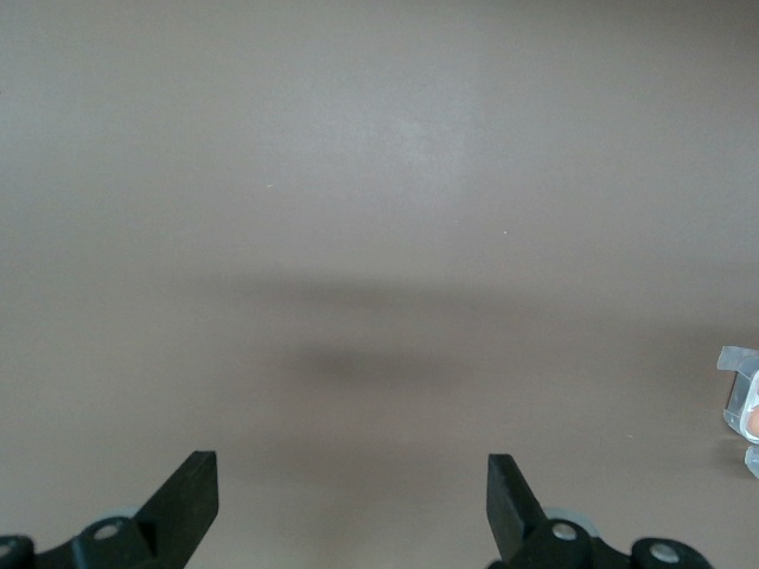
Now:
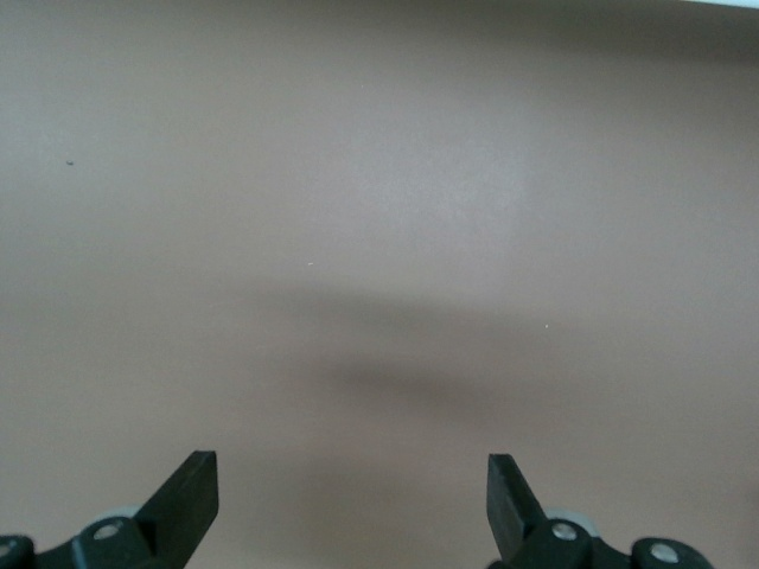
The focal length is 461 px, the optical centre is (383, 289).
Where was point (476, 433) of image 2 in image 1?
[444, 340]
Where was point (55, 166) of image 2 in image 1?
out of view
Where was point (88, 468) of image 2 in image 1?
[59, 413]
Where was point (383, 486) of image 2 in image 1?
[359, 400]
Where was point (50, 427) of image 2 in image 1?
[12, 375]
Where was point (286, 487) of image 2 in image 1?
[264, 411]
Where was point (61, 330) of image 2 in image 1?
[11, 273]
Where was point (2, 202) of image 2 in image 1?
out of view
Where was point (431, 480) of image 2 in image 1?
[404, 390]
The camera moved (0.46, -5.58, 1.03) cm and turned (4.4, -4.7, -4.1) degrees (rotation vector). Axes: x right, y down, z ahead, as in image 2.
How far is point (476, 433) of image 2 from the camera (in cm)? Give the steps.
Match in image 1: (444, 340)
Lens distortion: small
With the camera's turn undone = (444, 340) rotated by (-4.4, 4.7, 4.1) degrees = (479, 383)
Disparity in y = 383 − 433 = -50 px
Pixels from centre = 383 − 289 = 94 px
Depth = (focal length × move down − pixels from centre × move ahead) ÷ disparity = (461 × (-5.58) − 94 × 1.03) ÷ (-50) = (-2572.38 − 96.82) ÷ (-50) = -2669.2 ÷ (-50) = 53.4 cm
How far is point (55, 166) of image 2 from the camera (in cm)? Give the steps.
Match in image 1: out of view, so can't triangulate
Depth by eye ≈ 53.9 cm
